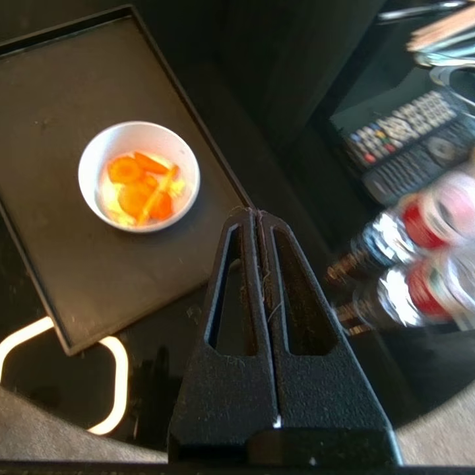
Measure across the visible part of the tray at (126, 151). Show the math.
Actual size ≈ 24.8 cm
Endpoints: (1, 210), (199, 118)
Size in pixels = √((199 − 1)² + (210 − 118)²) = 218 px
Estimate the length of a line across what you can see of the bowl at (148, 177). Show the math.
Actual size ≈ 12.6 cm
Endpoints: (78, 177), (200, 177)
Size in pixels = 200 − 78 = 122 px
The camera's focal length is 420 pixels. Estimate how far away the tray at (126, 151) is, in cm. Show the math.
Depth = focal length × actual size ÷ size in pixels = 420 × 24.8 ÷ 218 = 47.8 cm
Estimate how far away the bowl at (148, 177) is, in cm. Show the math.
Depth = focal length × actual size ÷ size in pixels = 420 × 12.6 ÷ 122 = 43.4 cm
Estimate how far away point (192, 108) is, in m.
0.512
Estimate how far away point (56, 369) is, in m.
0.411
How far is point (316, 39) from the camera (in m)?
0.604
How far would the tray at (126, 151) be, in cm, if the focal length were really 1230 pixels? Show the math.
Depth = focal length × actual size ÷ size in pixels = 1230 × 24.8 ÷ 218 = 139.9 cm
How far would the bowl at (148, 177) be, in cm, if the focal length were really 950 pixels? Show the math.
Depth = focal length × actual size ÷ size in pixels = 950 × 12.6 ÷ 122 = 98.1 cm
